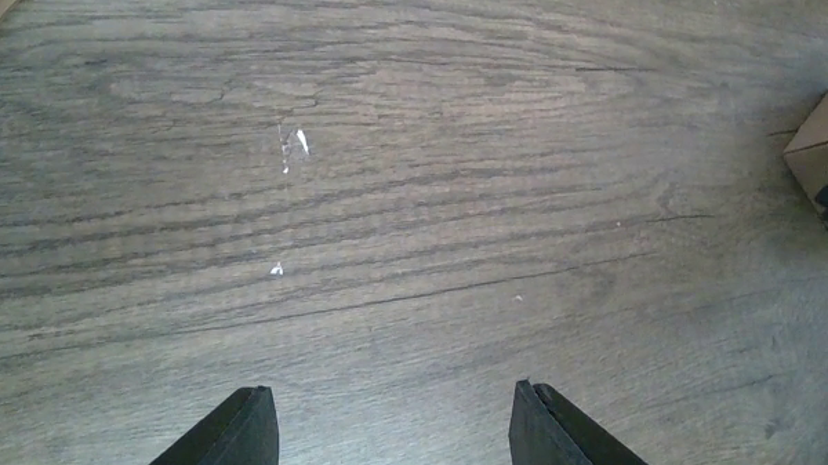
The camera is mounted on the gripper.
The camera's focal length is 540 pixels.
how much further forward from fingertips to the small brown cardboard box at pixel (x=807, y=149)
12.4 inches
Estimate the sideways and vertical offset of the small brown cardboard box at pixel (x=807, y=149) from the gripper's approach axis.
right 12.3 inches / down 2.0 inches
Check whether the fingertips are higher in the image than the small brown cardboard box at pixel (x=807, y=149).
no
